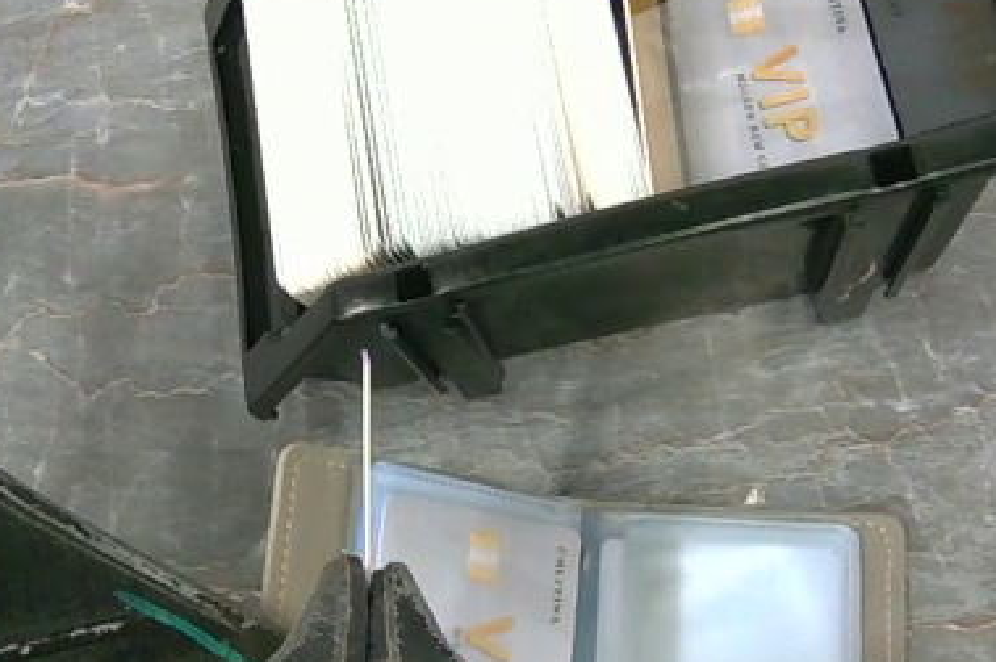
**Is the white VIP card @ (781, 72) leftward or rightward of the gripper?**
Right for the white VIP card @ (781, 72).

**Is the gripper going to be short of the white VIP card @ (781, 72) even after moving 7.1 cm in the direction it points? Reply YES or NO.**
YES

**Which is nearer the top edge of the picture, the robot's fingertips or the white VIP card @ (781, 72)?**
The white VIP card @ (781, 72) is nearer the top of the picture than the robot's fingertips.

